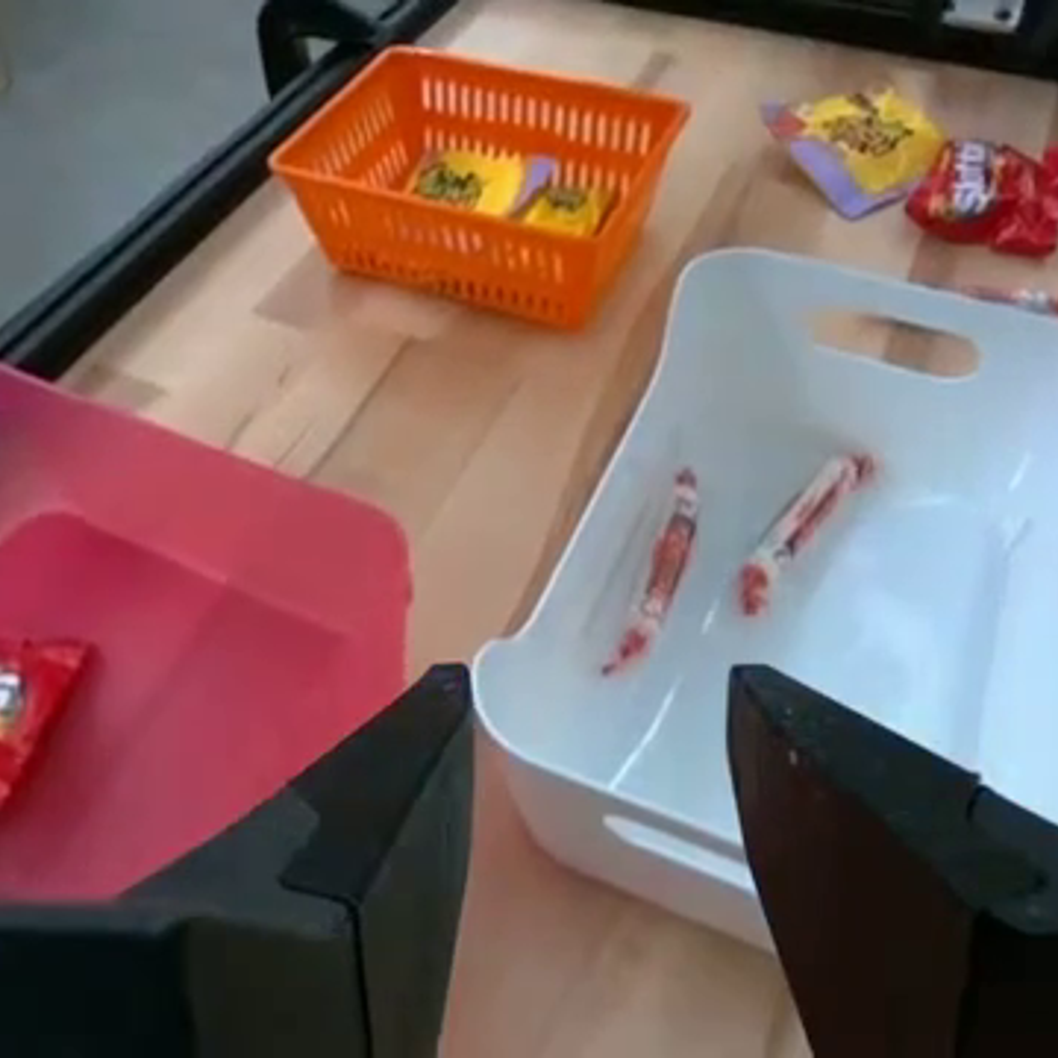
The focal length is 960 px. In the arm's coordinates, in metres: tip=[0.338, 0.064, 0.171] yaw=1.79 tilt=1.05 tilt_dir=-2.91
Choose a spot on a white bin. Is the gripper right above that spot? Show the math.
White bin: at (941, 618)
Going straight down, the gripper lands at: (568, 1051)
Gap right in the image ~ 0.128 m
Gap up in the image ~ 0.127 m
Image right, in the arm's axes = (cos(yaw), sin(yaw)) = (cos(1.79), sin(1.79)) = (-0.217, 0.976)
Image up, in the arm's axes = (-sin(yaw), cos(yaw)) = (-0.976, -0.217)
Move = gap right * image right + gap up * image up = 0.128 * (-0.217, 0.976) + 0.127 * (-0.976, -0.217) = (-0.152, 0.097) m
New position = tip + move = (0.338, 0.064) + (-0.152, 0.097) = (0.186, 0.161) m
Length of the move = sqrt((-0.152)**2 + 0.097**2) = 0.180 m
Lined up (within 0.02 m)? 0.180 >= 0.02, so no
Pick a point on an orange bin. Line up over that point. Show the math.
Orange bin: at (433, 101)
Going straight down, the gripper lands at: (568, 1051)
Gap right in the image ~ -0.054 m
Gap up in the image ~ 0.405 m
Image right, in the arm's axes = (cos(yaw), sin(yaw)) = (cos(1.79), sin(1.79)) = (-0.217, 0.976)
Image up, in the arm's axes = (-sin(yaw), cos(yaw)) = (-0.976, -0.217)
Move = gap right * image right + gap up * image up = -0.054 * (-0.217, 0.976) + 0.405 * (-0.976, -0.217) = (-0.384, -0.141) m
New position = tip + move = (0.338, 0.064) + (-0.384, -0.141) = (-0.046, -0.077) m
Length of the move = sqrt((-0.384)**2 + (-0.141)**2) = 0.409 m
Lined up before moving (within 0.02 m)? 0.409 >= 0.02, so no
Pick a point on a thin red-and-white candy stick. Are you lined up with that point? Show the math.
Thin red-and-white candy stick: at (680, 527)
Going straight down, the gripper lands at: (568, 1051)
Gap right in the image ~ 0.043 m
Gap up in the image ~ 0.157 m
Image right, in the arm's axes = (cos(yaw), sin(yaw)) = (cos(1.79), sin(1.79)) = (-0.217, 0.976)
Image up, in the arm's axes = (-sin(yaw), cos(yaw)) = (-0.976, -0.217)
Move = gap right * image right + gap up * image up = 0.043 * (-0.217, 0.976) + 0.157 * (-0.976, -0.217) = (-0.163, 0.008) m
New position = tip + move = (0.338, 0.064) + (-0.163, 0.008) = (0.175, 0.072) m
Length of the move = sqrt((-0.163)**2 + 0.008**2) = 0.163 m
Lined up (within 0.02 m)? 0.163 >= 0.02, so no
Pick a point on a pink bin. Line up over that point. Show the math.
Pink bin: at (16, 515)
Going straight down, the gripper lands at: (568, 1051)
Gap right in the image ~ -0.200 m
Gap up in the image ~ 0.176 m
Image right, in the arm's axes = (cos(yaw), sin(yaw)) = (cos(1.79), sin(1.79)) = (-0.217, 0.976)
Image up, in the arm's axes = (-sin(yaw), cos(yaw)) = (-0.976, -0.217)
Move = gap right * image right + gap up * image up = -0.200 * (-0.217, 0.976) + 0.176 * (-0.976, -0.217) = (-0.128, -0.233) m
New position = tip + move = (0.338, 0.064) + (-0.128, -0.233) = (0.210, -0.169) m
Length of the move = sqrt((-0.128)**2 + (-0.233)**2) = 0.266 m
Lined up before moving (within 0.02 m)? 0.266 >= 0.02, so no
